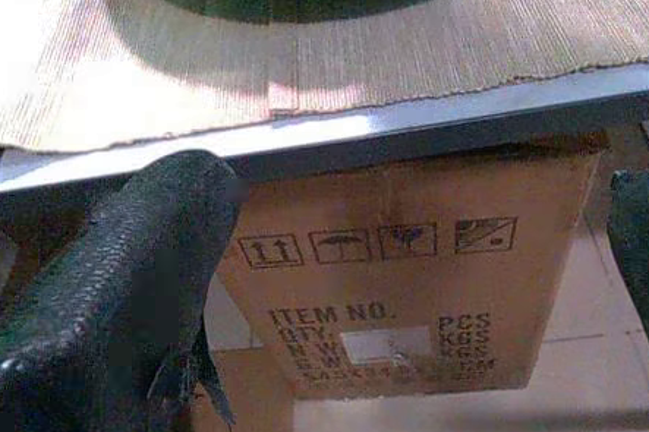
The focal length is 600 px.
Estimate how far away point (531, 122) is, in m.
0.19
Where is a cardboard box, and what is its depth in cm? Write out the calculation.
Position in the image: (400, 278)
Edges: (238, 304), (564, 260)
Apparent span = √((564 - 238)² + (304 - 260)²) = 329 px
True span ≈ 30.0 cm
Distance from the camera = focal length × true span / apparent span = 600 × 30.0 / 329 = 54.7 cm
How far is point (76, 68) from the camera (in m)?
0.23
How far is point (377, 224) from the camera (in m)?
0.46
